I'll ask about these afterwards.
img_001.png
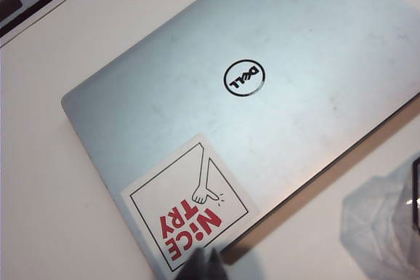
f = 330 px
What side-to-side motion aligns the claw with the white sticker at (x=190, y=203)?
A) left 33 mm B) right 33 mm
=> A
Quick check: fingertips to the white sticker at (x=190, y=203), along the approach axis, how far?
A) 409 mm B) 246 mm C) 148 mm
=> C
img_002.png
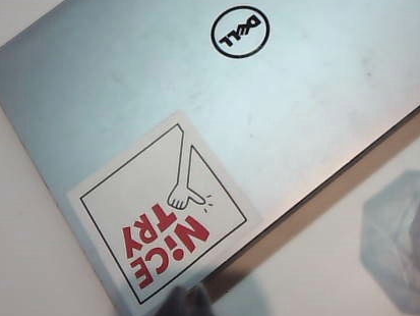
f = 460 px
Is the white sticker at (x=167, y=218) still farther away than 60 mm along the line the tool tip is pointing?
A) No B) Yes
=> B
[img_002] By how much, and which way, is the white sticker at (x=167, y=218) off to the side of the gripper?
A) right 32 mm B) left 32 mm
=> B
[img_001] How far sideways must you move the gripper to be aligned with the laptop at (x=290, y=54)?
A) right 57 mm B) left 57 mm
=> A
